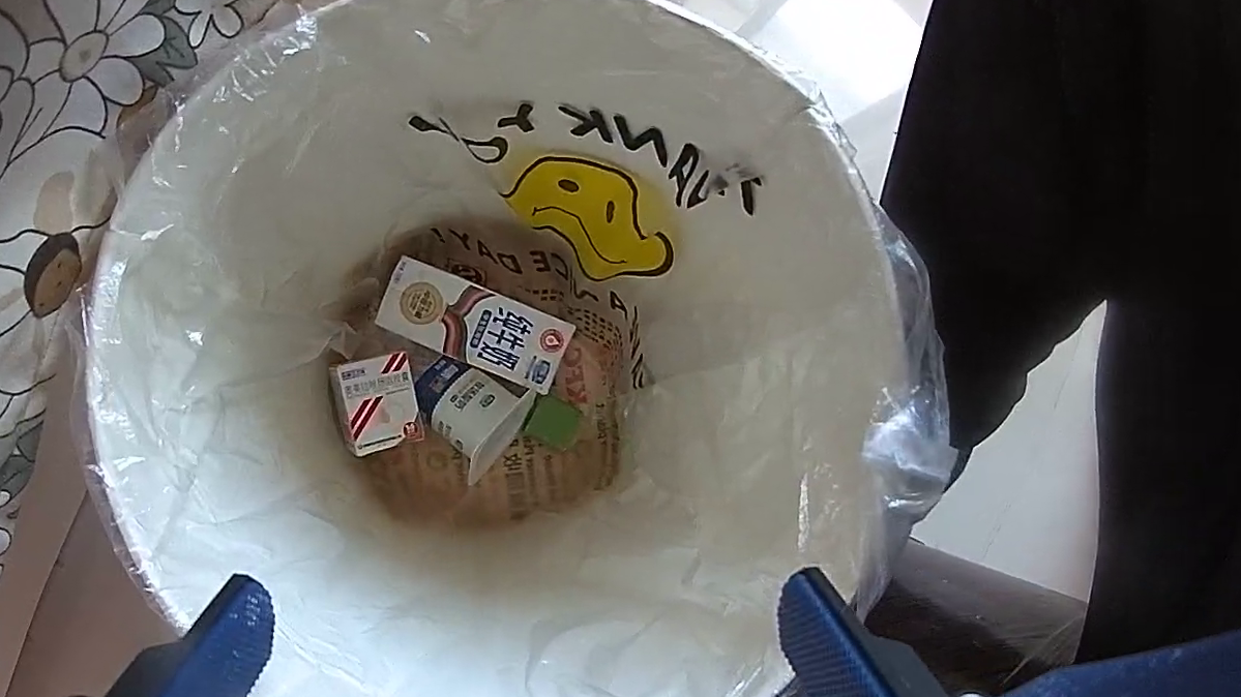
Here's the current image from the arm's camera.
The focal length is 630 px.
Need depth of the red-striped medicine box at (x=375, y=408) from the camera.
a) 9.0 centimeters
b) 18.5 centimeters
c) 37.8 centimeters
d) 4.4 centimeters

c) 37.8 centimeters

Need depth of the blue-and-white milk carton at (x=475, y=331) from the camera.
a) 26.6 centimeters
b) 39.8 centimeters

b) 39.8 centimeters

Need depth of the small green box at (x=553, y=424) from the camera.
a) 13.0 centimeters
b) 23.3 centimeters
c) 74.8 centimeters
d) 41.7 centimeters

d) 41.7 centimeters

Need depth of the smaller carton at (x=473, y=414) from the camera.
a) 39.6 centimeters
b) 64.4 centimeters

a) 39.6 centimeters

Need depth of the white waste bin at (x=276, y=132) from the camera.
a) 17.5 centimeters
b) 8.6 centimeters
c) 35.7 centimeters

a) 17.5 centimeters

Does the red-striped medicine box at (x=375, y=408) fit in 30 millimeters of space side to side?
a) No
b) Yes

a) No

